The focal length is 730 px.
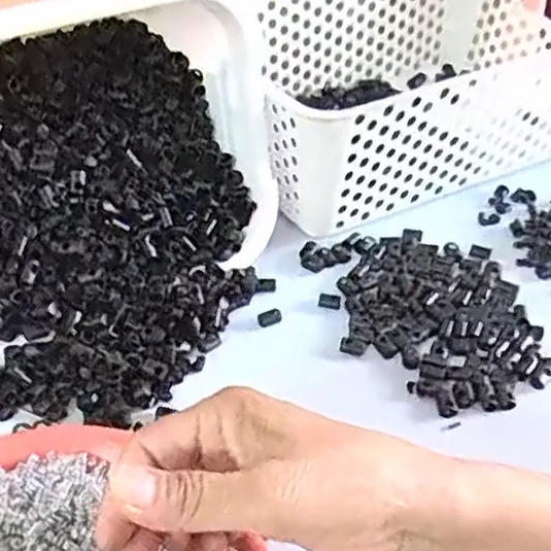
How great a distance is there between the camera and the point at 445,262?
530 mm

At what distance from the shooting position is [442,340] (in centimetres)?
46.8

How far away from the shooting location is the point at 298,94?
675 millimetres

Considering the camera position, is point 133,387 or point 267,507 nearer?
point 267,507

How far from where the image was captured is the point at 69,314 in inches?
16.97

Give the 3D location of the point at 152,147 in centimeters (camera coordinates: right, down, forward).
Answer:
(-8.1, -8.4, 47.8)

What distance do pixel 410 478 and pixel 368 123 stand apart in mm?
276

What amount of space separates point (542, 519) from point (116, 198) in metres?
0.303

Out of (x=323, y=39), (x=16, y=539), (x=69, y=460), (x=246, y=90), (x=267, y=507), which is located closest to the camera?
(x=267, y=507)

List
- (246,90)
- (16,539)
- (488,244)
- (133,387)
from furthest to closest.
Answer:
1. (488,244)
2. (246,90)
3. (133,387)
4. (16,539)

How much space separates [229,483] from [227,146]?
0.964ft

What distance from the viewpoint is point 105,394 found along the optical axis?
0.414m

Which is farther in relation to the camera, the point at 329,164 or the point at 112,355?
the point at 329,164

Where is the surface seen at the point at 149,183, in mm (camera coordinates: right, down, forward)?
(-83, -60, 475)

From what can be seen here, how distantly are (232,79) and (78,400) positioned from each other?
224 mm

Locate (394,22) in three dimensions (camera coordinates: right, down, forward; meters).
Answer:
(0.105, -0.226, 0.683)

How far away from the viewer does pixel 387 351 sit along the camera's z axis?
464 mm

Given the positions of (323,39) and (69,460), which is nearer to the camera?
(69,460)

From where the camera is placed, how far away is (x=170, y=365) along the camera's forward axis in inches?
17.27

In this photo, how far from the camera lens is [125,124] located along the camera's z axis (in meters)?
0.471

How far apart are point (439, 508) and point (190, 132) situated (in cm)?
31.3

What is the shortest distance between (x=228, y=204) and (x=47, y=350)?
15.9cm

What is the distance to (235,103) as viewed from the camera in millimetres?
483
